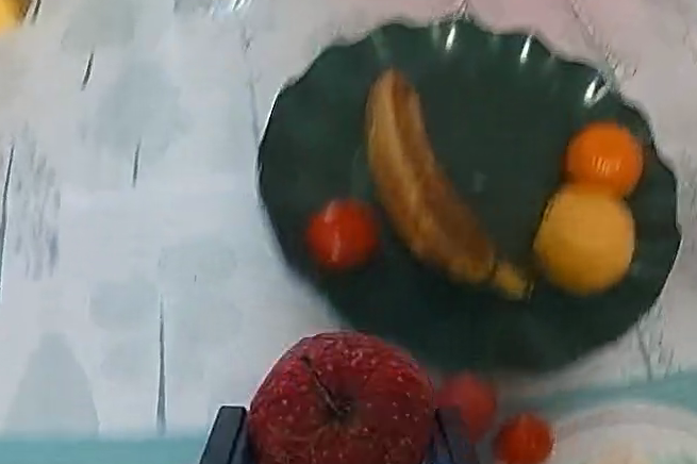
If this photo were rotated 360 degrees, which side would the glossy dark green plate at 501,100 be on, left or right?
right

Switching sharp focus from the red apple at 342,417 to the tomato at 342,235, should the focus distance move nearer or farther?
farther

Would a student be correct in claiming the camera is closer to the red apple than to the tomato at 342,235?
yes

